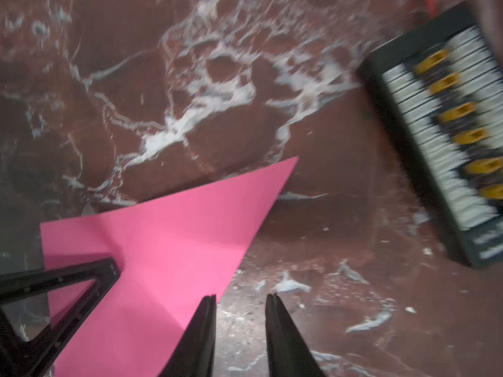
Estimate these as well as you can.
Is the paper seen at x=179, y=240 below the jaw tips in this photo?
no

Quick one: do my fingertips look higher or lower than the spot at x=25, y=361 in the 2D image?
higher

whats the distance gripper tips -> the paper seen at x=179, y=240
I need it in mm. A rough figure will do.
81mm

